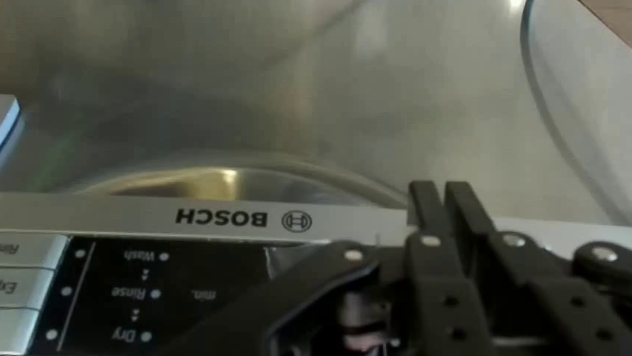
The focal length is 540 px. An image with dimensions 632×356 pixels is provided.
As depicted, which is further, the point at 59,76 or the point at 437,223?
the point at 59,76

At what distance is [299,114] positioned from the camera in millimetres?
313

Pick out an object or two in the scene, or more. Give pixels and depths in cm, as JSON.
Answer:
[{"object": "dishwasher", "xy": [306, 87], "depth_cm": 33.9}]

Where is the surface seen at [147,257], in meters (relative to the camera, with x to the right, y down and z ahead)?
(-0.059, 0.028, 0.195)

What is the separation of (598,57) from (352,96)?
216mm

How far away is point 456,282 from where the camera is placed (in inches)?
4.12

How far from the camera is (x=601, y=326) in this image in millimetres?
89

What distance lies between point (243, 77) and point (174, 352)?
10.47 inches

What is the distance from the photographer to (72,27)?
37.2cm

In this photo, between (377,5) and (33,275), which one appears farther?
(377,5)

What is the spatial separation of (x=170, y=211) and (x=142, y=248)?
0.74 inches

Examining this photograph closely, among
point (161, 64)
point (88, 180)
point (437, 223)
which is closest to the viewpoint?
point (437, 223)

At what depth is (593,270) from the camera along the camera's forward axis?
11.6cm

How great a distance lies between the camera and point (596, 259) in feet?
0.386

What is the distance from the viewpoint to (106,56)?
13.56 inches

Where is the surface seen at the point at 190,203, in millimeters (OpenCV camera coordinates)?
(-49, 10, 215)

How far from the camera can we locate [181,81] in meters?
0.329

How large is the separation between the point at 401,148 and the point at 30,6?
0.289 metres
